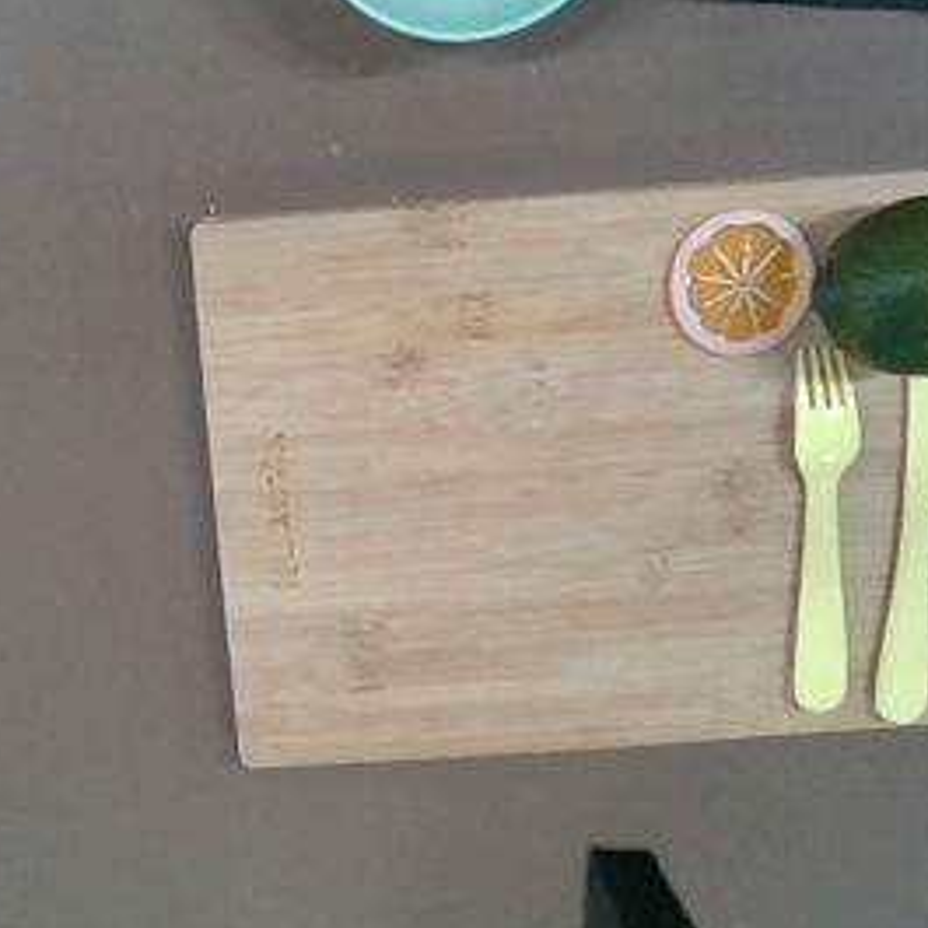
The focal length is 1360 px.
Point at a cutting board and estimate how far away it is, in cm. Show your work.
Pixel: (614, 471)
Opposite edges: (609, 194), (644, 743)
Span in the image = sqrt((644 - 609)^2 + (743 - 194)^2) = 550 px
Actual span ≈ 23.8 cm
Depth = focal length * actual span / span in the image = 1360 * 23.8 / 550 = 58.9 cm
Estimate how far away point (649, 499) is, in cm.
55.8
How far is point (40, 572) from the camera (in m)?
0.584
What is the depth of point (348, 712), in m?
0.584
